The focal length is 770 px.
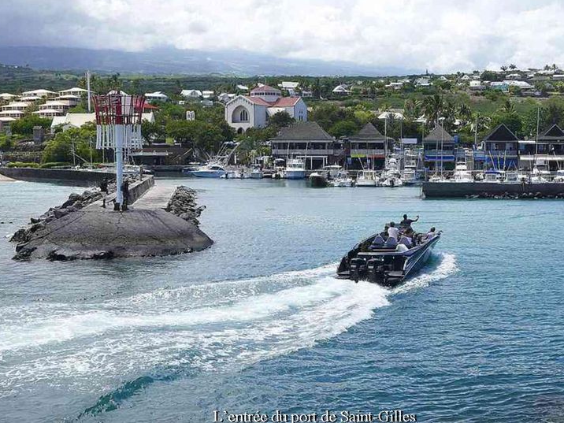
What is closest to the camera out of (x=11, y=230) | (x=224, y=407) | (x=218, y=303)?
(x=224, y=407)

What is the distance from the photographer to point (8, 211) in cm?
5971

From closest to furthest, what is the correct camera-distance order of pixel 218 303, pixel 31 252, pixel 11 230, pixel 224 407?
1. pixel 224 407
2. pixel 218 303
3. pixel 31 252
4. pixel 11 230

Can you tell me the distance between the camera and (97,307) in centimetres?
2472

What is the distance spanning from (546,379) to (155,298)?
42.8 feet

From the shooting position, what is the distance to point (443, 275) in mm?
32150

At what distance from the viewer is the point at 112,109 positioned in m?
40.9

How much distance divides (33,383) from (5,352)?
7.94 ft

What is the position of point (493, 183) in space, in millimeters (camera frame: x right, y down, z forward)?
(21885, -2934, 78961)

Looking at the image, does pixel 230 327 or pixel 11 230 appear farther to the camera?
pixel 11 230

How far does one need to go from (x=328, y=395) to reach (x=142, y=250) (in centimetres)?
1982

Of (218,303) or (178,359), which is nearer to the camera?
(178,359)

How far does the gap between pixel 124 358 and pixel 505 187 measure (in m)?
64.3

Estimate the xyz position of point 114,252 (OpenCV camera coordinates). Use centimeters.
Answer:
(-750, 184, 3497)

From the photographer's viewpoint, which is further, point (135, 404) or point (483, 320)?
point (483, 320)

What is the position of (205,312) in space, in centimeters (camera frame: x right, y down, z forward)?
(-236, 314, 2415)

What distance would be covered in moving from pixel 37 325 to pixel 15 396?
5.49 metres

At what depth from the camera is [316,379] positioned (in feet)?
60.2

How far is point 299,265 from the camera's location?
33.8 m

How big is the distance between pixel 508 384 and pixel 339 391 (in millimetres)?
4121

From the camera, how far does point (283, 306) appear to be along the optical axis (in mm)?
25021

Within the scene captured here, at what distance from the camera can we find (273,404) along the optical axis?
55.3 ft

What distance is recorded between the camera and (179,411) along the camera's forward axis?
16.5 meters
